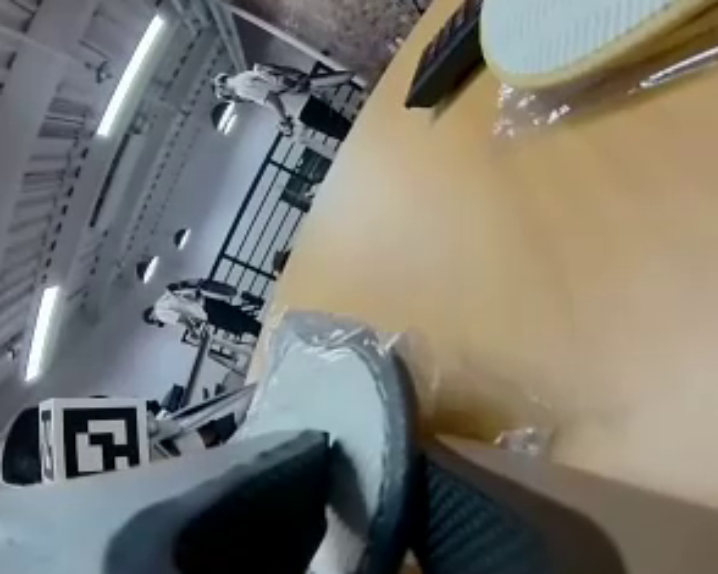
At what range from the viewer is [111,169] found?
4068 millimetres

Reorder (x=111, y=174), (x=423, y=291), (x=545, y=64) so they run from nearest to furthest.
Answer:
(x=545, y=64), (x=423, y=291), (x=111, y=174)

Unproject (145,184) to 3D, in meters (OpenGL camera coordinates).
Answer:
(-2.979, 1.379, -4.598)

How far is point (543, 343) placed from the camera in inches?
4.68

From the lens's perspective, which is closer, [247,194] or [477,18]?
[477,18]

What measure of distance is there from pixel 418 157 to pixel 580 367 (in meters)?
0.235

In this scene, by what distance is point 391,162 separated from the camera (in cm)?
35.8

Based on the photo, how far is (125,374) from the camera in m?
4.999

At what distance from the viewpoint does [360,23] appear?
10.063 ft

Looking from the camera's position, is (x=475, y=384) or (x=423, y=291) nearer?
(x=475, y=384)

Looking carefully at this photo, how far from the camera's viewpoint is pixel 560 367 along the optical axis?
109mm

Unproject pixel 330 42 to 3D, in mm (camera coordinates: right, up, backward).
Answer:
(-351, 2886, -3819)

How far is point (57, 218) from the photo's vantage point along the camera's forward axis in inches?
147.74

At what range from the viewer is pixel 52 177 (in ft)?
10.584

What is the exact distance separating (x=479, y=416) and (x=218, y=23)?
5938 mm

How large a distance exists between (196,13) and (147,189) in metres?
2.445

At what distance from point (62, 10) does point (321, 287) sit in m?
3.213

